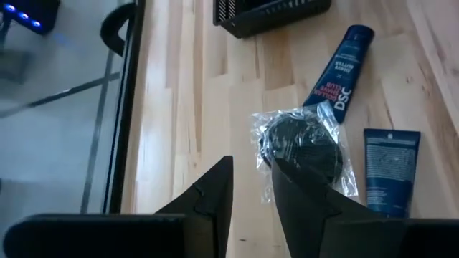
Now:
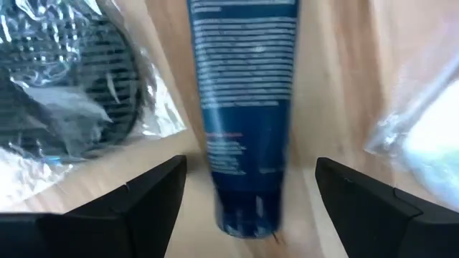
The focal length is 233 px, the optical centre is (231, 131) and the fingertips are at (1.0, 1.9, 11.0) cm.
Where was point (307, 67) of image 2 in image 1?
[424, 173]
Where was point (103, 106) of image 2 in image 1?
[324, 173]
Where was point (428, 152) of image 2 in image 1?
out of view
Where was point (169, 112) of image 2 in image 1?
[353, 184]
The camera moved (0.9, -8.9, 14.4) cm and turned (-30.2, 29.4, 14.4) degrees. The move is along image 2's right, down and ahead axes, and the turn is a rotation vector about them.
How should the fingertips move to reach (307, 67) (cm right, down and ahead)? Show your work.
In image 1: (424, 173)
Lens distortion: small
With the camera's turn undone = (424, 173) rotated by (30.2, -29.4, -14.4) degrees = (269, 20)
Disparity in y = 20 - 67 = -47 px
Pixels from centre = 20 - 131 = -111 px
Depth = (focal length * move down - pixels from centre * move ahead) / disparity = (233 * (-8.9) - (-111) * 14.4) / (-47) = (-2073.7 - (-1598.4)) / (-47) = -475.3 / (-47) = 10.1 cm
Right of the camera = (x - centre x) * depth / focal length = (307 - 231) * 10.1 / 233 = 3.3 cm
Down from the camera = (y - centre y) * depth / focal length = (67 - 131) * 10.1 / 233 = -2.8 cm
Offset = (right, down, depth) - fingertips = (3.3, -2.8, 10.1) - (1.0, 1.9, 11.0) = (2.3, -4.7, -0.9) cm
Between the fingers? no
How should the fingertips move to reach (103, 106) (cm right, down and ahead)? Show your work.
In image 1: (324, 173)
Lens distortion: small
With the camera's turn undone = (324, 173) rotated by (30.2, -29.4, -14.4) degrees = (191, 37)
Disparity in x = 191 - 103 = 88 px
Pixels from centre = 191 - 231 = -40 px
Depth = (focal length * move right - pixels from centre * move ahead) / disparity = (233 * 0.9 - (-40) * 14.4) / 88 = (209.7 - (-576)) / 88 = 785.7 / 88 = 8.9 cm
Right of the camera = (x - centre x) * depth / focal length = (103 - 231) * 8.9 / 233 = -4.9 cm
Down from the camera = (y - centre y) * depth / focal length = (106 - 131) * 8.9 / 233 = -1.0 cm
Offset = (right, down, depth) - fingertips = (-4.9, -1.0, 8.9) - (1.0, 1.9, 11.0) = (-5.9, -2.9, -2.1) cm
Between the fingers? no
